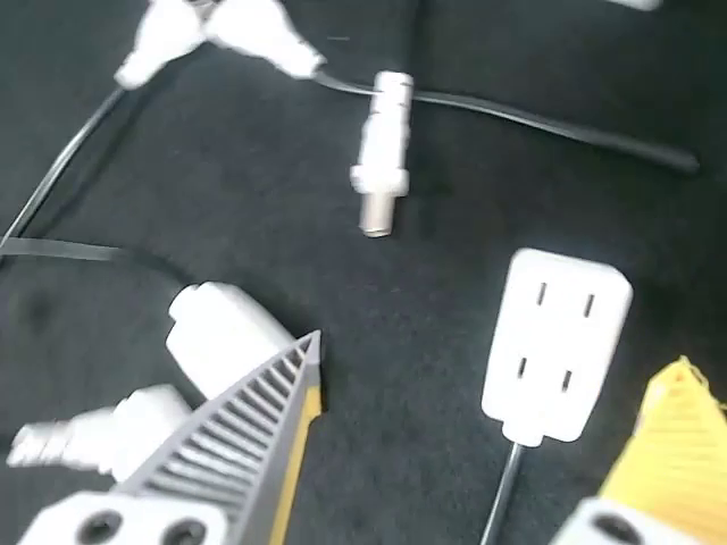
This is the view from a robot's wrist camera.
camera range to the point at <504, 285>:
16.7cm
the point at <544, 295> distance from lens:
14.3cm
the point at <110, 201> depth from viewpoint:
22.7cm
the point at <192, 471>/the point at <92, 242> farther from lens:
the point at <92, 242>
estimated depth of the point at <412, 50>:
18.2cm
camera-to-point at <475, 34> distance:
17.5cm
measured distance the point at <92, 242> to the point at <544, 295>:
19.0cm
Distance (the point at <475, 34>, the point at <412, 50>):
2.2cm
